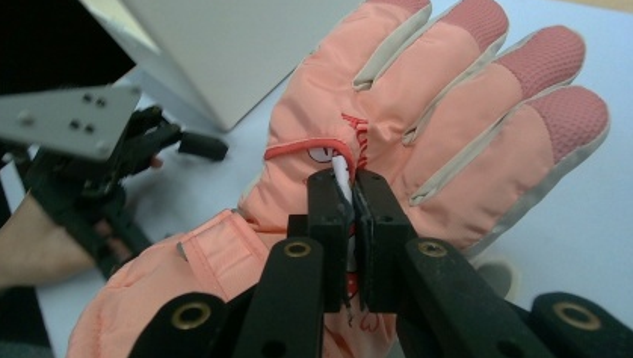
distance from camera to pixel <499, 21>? Maybe 111 mm.
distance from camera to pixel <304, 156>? Maybe 117 mm.
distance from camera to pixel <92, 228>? Maybe 209 mm.
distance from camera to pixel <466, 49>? Maybe 109 mm.
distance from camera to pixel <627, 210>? Maybe 197 mm.
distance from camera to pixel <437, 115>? Maybe 109 mm.
